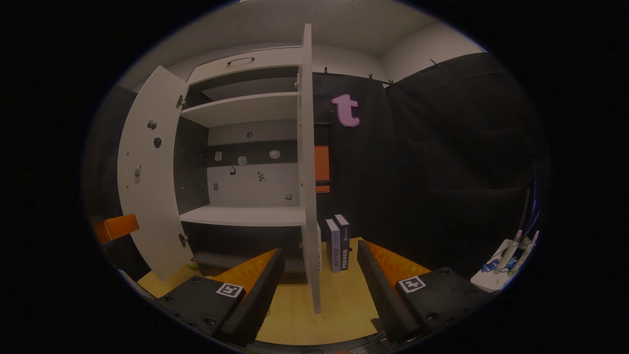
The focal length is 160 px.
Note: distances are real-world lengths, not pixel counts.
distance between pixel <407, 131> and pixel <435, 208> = 56.9 cm
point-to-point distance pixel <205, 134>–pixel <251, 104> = 34.3 cm
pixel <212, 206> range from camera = 59.1 cm
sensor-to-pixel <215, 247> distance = 53.5 cm
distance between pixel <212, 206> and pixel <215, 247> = 21.0 cm
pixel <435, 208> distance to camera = 72.1 cm
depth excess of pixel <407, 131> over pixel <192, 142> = 34.7 cm
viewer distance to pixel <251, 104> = 44.9 cm
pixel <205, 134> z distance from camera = 58.6 cm
